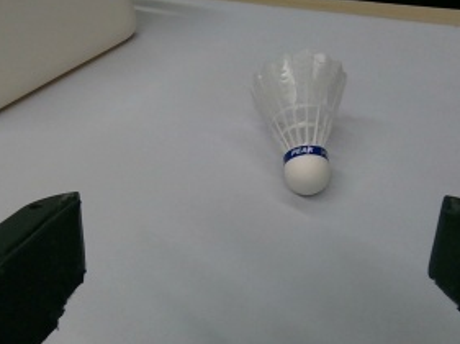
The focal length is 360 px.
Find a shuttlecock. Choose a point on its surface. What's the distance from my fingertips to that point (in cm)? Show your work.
Where the fingertips would meet: at (248, 197), depth ≈ 11.2 cm
Shuttlecock: at (298, 82), depth ≈ 20.8 cm
Forward = object depth − fingertip depth = 20.8 − 11.2 = 9.6 cm
Right of the fingertips ≈ 3.7 cm
Down from the fingertips ≈ -6.1 cm
Total distance = √(forward² + right² + down²) = √(9.6² + 3.7² + (-6.1)²) = 12.0 cm
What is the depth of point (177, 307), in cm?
16.8
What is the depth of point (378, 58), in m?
0.295
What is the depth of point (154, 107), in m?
0.299
